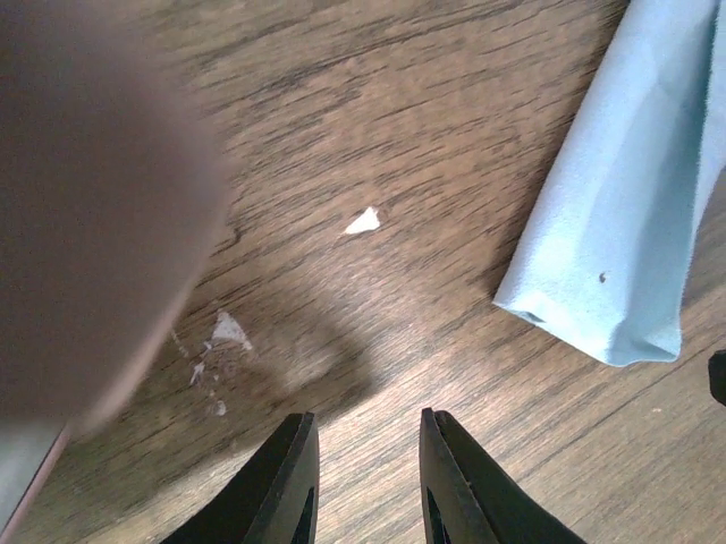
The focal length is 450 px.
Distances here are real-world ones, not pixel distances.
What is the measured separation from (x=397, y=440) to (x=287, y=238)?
6.0 centimetres

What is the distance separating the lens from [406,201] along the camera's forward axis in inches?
4.02

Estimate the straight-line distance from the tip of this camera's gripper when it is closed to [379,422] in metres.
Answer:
0.017

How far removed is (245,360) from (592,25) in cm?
11.7

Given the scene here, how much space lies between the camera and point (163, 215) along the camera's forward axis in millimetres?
84

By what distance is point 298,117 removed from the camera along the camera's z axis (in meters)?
0.090

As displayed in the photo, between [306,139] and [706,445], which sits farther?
[706,445]

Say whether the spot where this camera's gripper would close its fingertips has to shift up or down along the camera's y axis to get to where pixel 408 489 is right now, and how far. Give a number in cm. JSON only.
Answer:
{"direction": "down", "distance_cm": 2.3}

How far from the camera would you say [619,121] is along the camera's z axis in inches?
4.49

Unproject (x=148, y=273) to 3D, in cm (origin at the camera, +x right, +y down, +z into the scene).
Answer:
(-4.2, 0.0, 8.5)

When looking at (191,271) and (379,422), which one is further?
(379,422)

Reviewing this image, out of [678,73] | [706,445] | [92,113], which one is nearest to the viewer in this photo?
[92,113]

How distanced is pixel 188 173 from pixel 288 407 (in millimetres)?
55

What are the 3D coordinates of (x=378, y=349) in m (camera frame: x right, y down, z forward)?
(0.003, 0.018, 0.107)

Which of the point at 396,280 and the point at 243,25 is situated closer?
the point at 243,25

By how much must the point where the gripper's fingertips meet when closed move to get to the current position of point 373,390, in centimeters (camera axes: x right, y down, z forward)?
(0.1, -0.7, 1.4)

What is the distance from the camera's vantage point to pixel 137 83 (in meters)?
0.079

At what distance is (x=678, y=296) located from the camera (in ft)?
0.412

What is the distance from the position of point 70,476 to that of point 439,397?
0.084 metres

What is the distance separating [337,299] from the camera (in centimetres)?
10.1

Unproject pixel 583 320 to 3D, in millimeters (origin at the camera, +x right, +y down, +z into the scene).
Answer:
(63, 13, 129)

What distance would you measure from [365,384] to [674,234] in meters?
0.102

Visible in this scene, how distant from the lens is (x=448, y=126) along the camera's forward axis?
0.335 feet

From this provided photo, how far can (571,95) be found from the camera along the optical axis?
11.3 cm

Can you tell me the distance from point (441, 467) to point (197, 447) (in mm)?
54

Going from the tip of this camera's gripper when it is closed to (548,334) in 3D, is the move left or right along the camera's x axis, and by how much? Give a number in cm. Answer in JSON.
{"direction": "right", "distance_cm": 5.1}

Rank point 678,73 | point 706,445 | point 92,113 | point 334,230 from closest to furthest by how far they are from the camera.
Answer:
1. point 92,113
2. point 334,230
3. point 678,73
4. point 706,445
